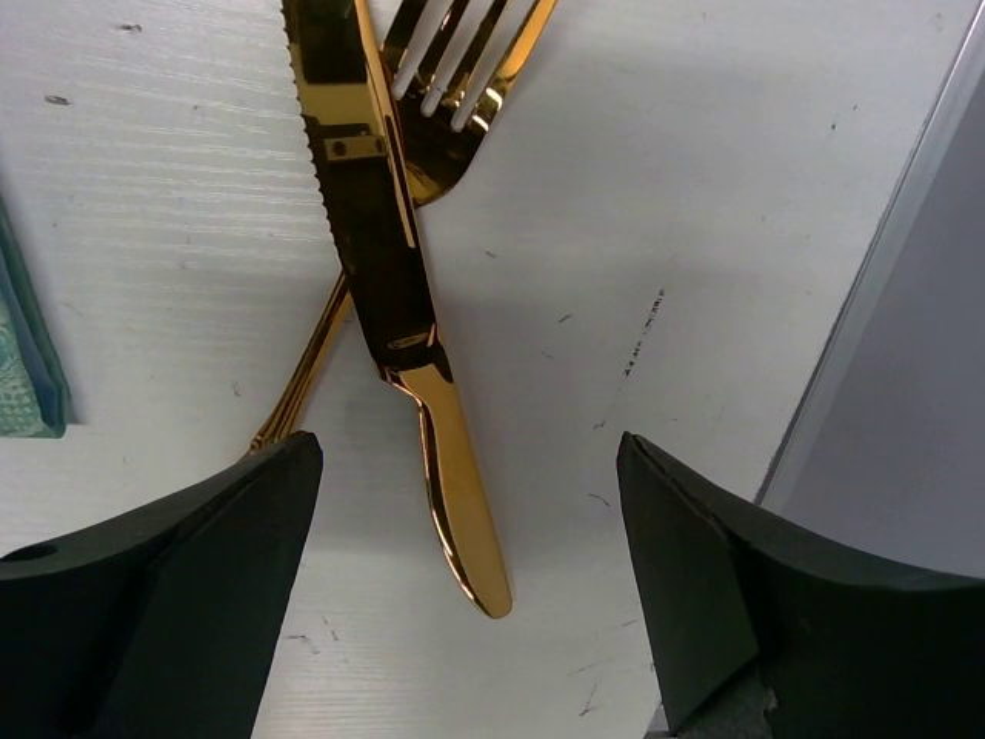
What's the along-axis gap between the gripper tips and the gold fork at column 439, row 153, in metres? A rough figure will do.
0.04 m
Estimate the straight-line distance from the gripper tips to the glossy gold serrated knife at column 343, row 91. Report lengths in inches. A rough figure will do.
3 in
